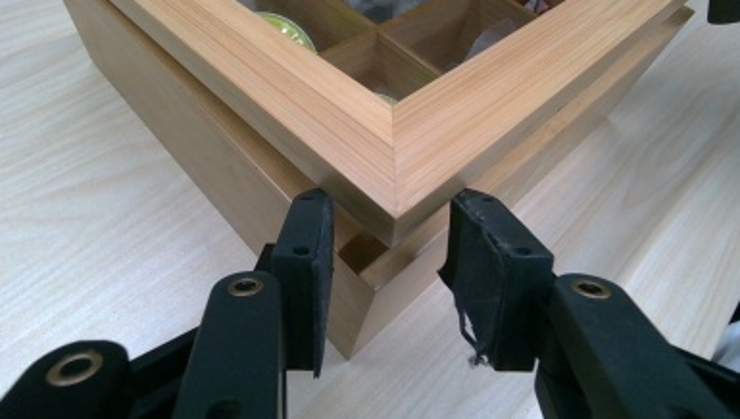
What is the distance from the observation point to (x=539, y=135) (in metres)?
0.133

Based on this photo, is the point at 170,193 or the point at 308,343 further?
the point at 170,193

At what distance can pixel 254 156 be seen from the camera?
11.2 cm

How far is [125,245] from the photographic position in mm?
181

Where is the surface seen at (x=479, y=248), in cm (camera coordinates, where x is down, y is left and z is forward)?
(0.8, -2.1, 8.1)

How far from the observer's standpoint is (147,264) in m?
0.178

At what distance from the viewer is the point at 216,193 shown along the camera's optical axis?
18.0cm

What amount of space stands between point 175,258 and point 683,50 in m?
0.388

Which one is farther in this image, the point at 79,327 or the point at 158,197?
the point at 158,197

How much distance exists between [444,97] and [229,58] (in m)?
0.054

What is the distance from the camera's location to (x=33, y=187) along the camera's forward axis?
191mm

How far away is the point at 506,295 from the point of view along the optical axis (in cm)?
7.4

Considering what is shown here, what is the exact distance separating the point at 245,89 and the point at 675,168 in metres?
0.264

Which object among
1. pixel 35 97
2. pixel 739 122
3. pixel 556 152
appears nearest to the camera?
pixel 556 152

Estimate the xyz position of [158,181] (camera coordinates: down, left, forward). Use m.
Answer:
(-0.014, 0.104, 0.202)

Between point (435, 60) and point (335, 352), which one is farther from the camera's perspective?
point (435, 60)

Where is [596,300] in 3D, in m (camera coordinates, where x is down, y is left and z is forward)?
(0.014, -0.036, 0.067)

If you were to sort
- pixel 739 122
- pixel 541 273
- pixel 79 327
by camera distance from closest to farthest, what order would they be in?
pixel 541 273 < pixel 79 327 < pixel 739 122

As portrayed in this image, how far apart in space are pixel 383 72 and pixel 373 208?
10.9 cm

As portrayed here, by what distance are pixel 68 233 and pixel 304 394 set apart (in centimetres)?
12.7

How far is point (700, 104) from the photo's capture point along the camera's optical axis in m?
0.292

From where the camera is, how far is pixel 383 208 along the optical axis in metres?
0.082

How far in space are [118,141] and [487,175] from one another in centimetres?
19.1
